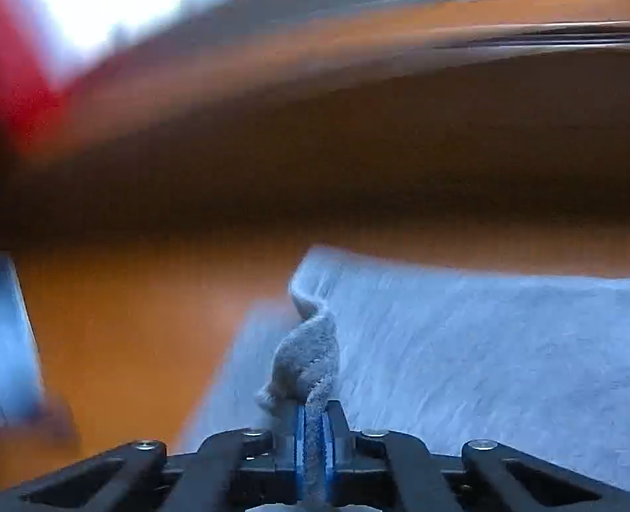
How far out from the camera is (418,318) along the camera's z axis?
0.209 metres

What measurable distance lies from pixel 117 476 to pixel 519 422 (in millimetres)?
137

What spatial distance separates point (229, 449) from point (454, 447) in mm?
98

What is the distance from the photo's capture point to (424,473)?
0.260ft

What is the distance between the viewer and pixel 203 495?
0.070 metres

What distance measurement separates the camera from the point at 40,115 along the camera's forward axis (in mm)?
443

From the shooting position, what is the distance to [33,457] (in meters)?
0.242

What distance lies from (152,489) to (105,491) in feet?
0.042

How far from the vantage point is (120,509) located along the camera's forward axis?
0.066 m

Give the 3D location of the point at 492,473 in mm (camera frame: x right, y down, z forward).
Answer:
(31, 38, 77)

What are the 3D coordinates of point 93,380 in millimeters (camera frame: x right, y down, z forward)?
(-146, 78, 293)

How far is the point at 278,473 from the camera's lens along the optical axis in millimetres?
90

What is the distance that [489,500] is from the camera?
7.1 centimetres
